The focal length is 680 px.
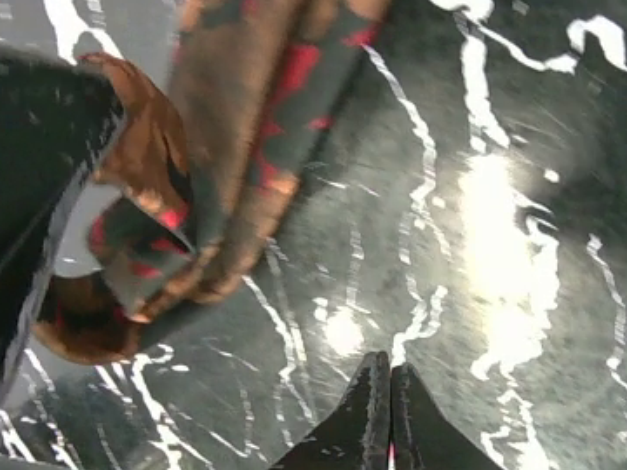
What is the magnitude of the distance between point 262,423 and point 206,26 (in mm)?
143

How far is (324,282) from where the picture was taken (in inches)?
8.43

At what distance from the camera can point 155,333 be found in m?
0.219

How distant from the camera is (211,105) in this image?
19.3cm

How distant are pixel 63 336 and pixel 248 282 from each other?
6.0 cm

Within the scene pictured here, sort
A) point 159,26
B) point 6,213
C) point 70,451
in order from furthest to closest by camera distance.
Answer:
point 70,451
point 159,26
point 6,213

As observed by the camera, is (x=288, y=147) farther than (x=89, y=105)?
Yes

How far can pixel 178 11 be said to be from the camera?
0.208 meters

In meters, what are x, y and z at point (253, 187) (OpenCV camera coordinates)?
(-0.017, -0.014, 0.206)

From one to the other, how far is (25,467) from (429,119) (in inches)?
12.02

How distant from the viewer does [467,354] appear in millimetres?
195

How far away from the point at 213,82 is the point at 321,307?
0.247 ft

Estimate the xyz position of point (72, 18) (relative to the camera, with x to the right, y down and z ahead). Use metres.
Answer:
(-0.075, -0.068, 0.231)

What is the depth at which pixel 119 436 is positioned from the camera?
30.9cm

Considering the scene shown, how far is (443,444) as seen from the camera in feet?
0.305

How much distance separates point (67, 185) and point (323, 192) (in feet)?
0.281

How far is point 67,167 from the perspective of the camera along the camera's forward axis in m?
0.131

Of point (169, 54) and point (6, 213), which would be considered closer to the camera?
point (6, 213)

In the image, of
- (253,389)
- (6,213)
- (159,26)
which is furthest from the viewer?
(253,389)

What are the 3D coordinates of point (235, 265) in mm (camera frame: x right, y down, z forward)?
(-24, 10, 223)

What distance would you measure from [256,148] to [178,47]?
0.033m

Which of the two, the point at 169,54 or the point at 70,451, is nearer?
the point at 169,54

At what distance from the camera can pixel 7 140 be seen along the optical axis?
0.119 metres
